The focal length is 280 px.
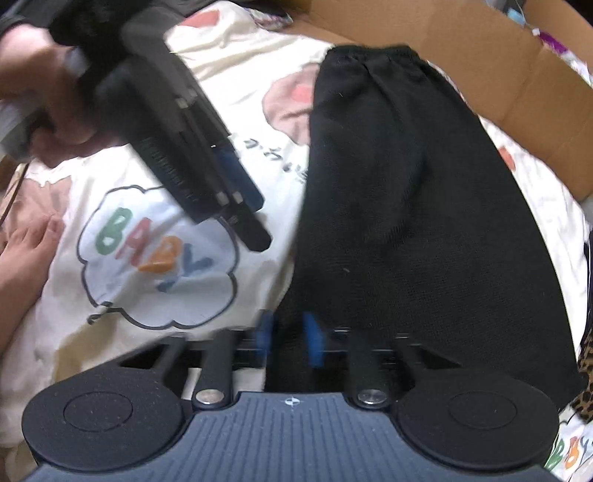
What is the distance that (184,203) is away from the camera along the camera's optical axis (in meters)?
0.117

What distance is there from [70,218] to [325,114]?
0.317m

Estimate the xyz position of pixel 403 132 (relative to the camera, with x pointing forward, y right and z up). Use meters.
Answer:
(0.284, 0.128, 0.141)

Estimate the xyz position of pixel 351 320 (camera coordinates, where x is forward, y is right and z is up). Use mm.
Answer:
(204, 44, -52)

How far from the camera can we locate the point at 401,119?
289 mm

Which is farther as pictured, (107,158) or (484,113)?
(484,113)

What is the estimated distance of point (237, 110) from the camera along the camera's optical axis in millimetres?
313

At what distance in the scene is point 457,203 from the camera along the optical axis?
0.859 feet

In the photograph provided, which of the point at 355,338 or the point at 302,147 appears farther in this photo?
the point at 302,147

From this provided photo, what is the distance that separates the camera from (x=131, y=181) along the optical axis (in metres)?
0.260

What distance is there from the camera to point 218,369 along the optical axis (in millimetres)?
69

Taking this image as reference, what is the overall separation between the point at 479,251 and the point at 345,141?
18.2cm

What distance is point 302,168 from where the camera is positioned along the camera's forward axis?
272mm

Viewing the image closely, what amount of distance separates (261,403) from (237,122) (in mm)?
318

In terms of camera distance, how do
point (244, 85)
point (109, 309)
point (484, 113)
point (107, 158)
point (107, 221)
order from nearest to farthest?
1. point (109, 309)
2. point (107, 221)
3. point (107, 158)
4. point (244, 85)
5. point (484, 113)

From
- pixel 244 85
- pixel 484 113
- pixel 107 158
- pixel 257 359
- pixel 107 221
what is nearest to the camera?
pixel 257 359

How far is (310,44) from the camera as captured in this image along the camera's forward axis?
401 mm

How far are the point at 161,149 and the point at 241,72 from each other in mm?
347

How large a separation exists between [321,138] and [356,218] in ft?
0.315

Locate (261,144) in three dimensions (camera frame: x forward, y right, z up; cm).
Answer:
(28.8, -3.7, 12.0)

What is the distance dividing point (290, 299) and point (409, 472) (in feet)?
0.541

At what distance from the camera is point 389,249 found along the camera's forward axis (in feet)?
0.749
